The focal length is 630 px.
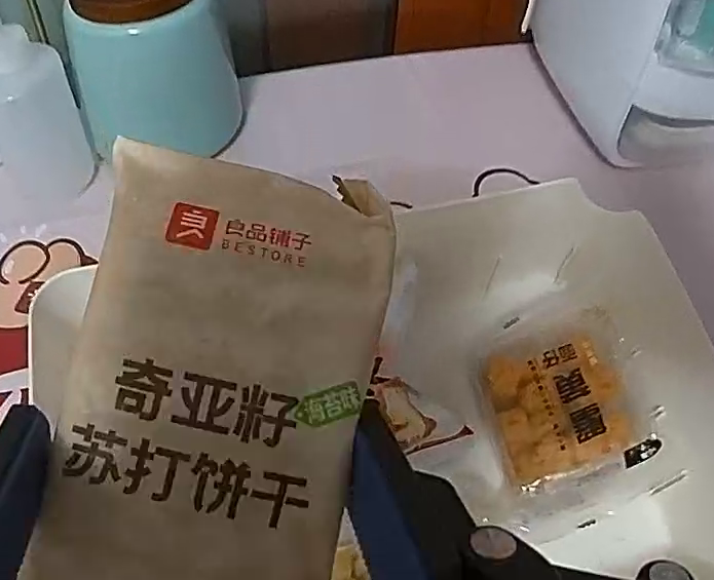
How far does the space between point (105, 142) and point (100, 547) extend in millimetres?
348

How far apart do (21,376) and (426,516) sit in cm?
31.2

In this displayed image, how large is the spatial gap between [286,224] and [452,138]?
364mm

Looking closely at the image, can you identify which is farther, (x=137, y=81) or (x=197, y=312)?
(x=137, y=81)

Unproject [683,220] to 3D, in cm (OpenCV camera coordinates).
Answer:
(25.7, -4.8, 44.1)

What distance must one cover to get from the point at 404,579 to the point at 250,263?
64 millimetres

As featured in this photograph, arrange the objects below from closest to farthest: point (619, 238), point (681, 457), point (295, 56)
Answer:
point (681, 457), point (619, 238), point (295, 56)

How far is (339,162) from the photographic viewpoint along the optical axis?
0.437 metres

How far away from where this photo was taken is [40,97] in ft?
1.096

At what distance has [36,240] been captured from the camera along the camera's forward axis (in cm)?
37.9

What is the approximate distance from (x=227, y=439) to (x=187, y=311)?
0.97 inches

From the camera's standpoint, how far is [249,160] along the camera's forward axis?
1.413ft

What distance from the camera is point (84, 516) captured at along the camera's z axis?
10.1 cm

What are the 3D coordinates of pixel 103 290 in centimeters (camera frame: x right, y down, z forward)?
(-4.7, 0.0, 11.1)

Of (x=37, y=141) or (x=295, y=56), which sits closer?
(x=37, y=141)

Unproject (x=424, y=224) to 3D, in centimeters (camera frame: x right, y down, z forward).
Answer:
(3.4, -3.2, 31.4)

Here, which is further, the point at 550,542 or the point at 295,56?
the point at 295,56

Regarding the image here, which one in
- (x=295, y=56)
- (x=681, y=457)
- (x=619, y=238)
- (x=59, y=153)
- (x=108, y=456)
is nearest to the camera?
(x=108, y=456)

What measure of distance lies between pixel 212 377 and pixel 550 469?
0.766 feet

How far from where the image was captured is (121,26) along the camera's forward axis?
0.319 meters

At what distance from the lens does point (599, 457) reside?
0.960ft

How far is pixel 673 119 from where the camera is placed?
1.338 ft

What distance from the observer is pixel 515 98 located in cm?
49.3
